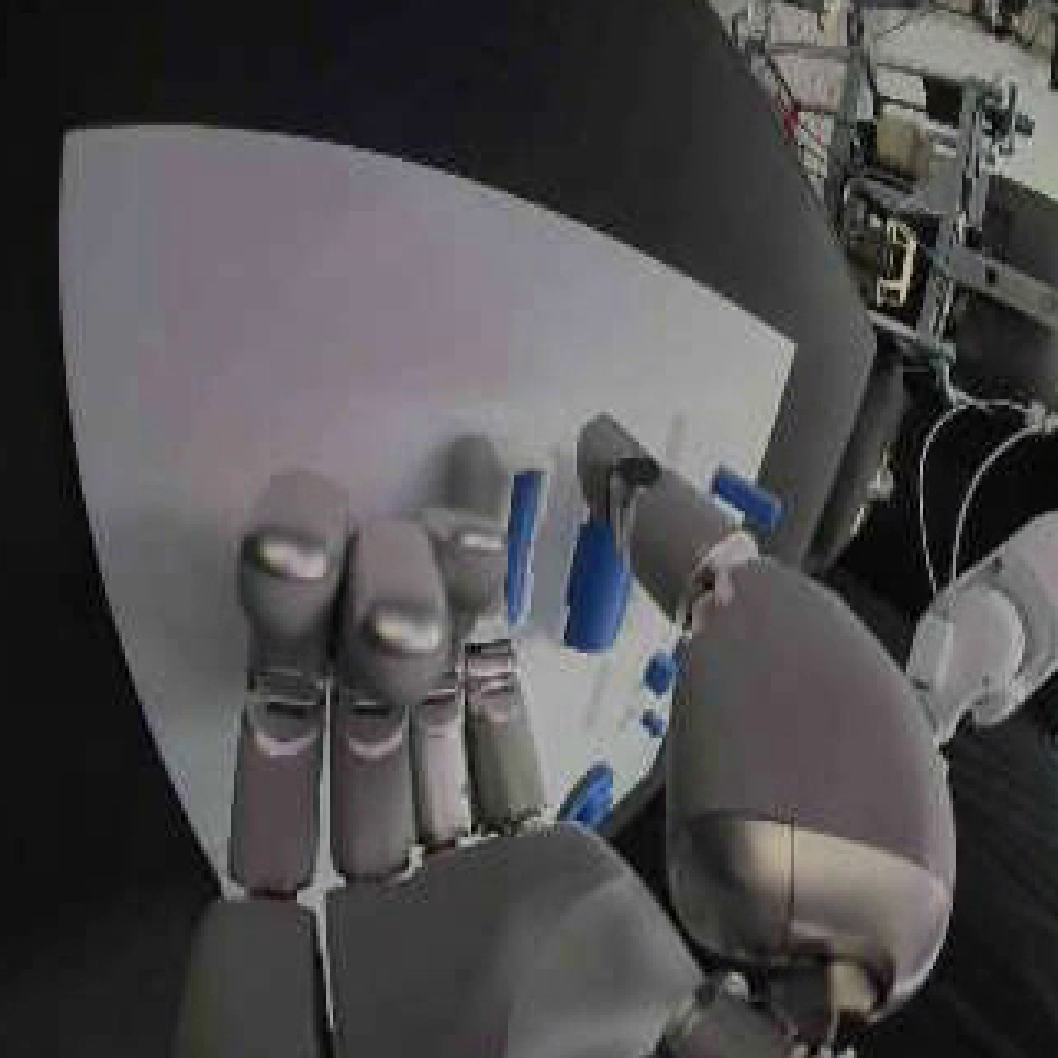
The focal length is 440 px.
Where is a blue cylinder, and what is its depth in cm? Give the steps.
Pixel: (601, 581)
Edges: (567, 581), (629, 593)
Size in pixels = sqrt((629 - 567)^2 + (593 - 581)^2) = 63 px
Actual size ≈ 2.5 cm
Distance = focal length * actual size / size in pixels = 440 * 2.5 / 63 = 17.5 cm
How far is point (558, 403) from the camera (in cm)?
15.5
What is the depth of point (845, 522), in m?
1.353
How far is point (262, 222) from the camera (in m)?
0.071
